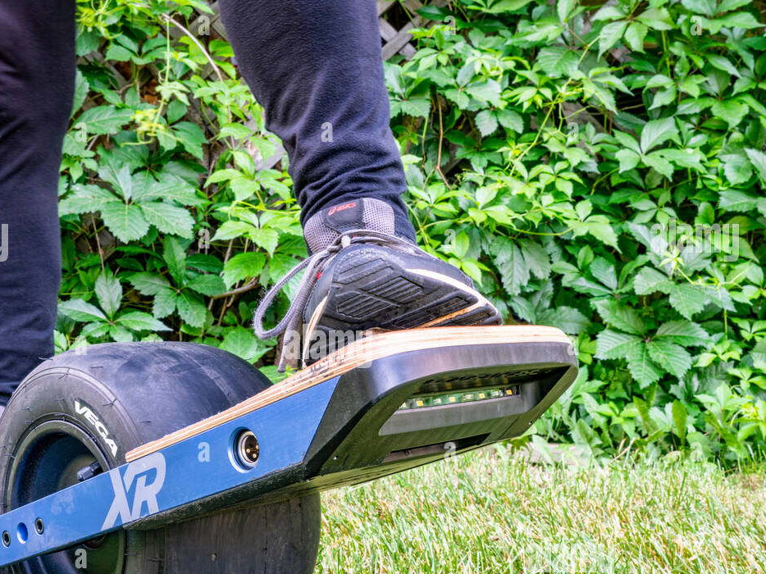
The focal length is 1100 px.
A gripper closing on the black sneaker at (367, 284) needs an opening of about 10.7 centimeters.
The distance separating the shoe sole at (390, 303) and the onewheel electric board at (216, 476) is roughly 20.0 centimeters.
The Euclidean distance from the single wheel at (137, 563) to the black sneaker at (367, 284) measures 32.6 centimeters.
